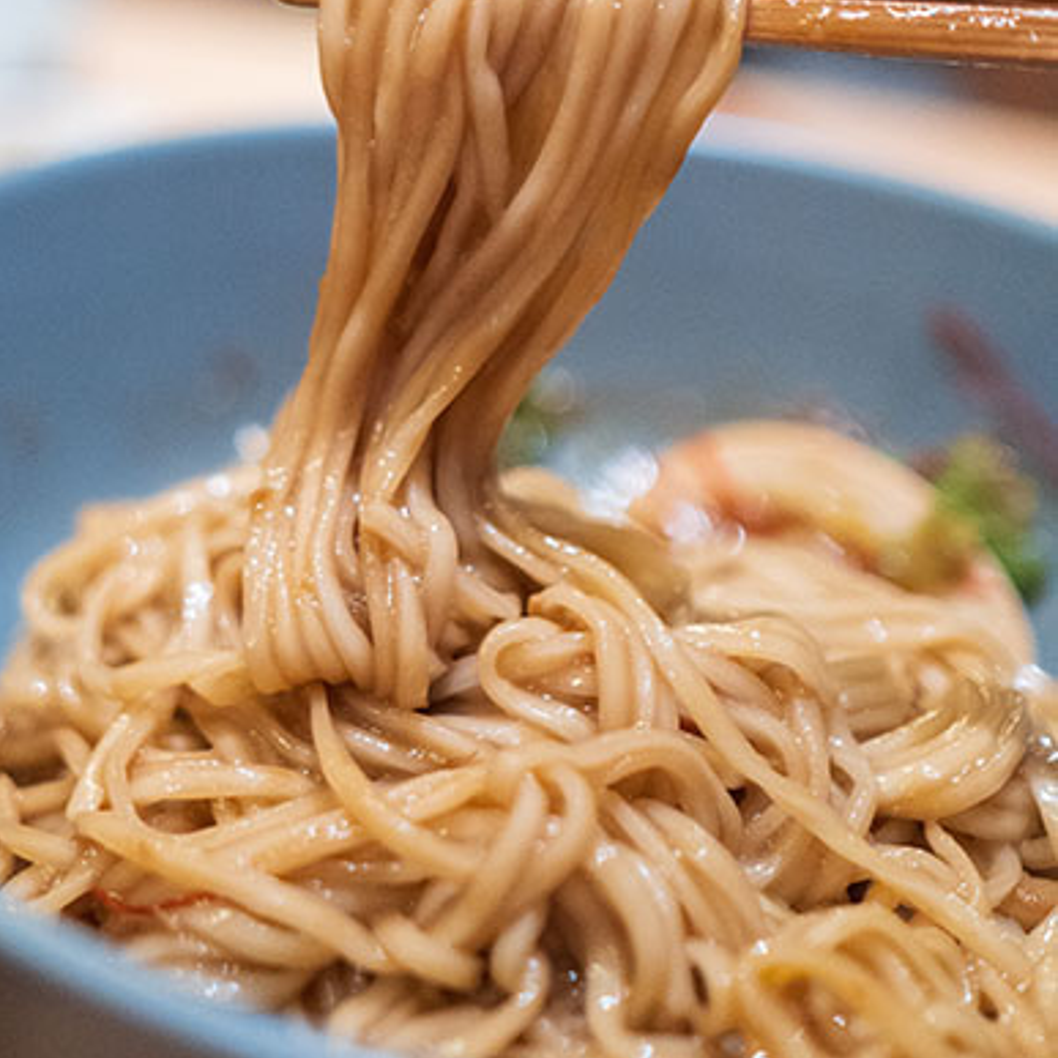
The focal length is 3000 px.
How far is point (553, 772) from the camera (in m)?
0.367
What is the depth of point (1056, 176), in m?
0.517
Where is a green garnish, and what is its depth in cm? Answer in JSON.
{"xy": [991, 507], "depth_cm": 41.9}
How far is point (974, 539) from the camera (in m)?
0.417
